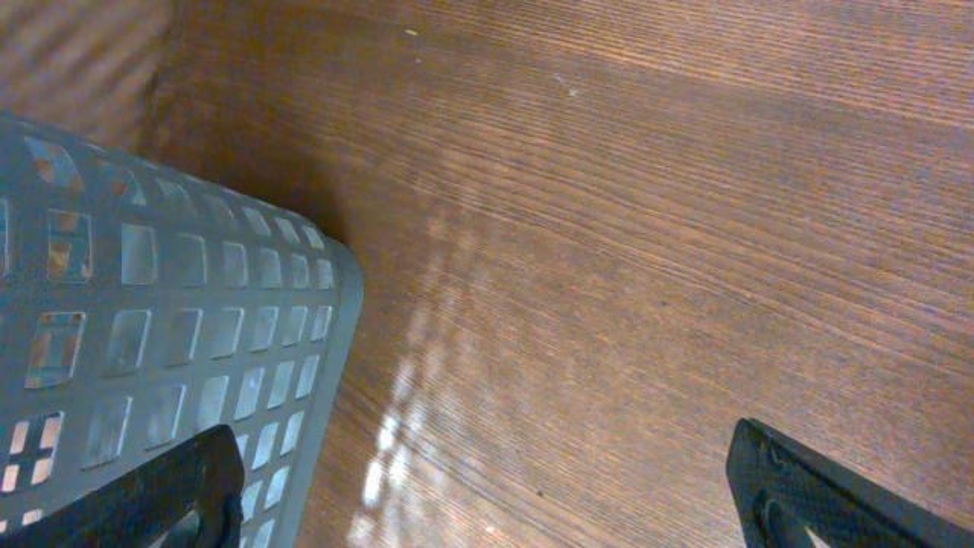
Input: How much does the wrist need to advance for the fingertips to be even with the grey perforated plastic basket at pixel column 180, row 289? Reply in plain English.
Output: Looks like 0.104 m.
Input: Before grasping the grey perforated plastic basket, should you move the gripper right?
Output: No
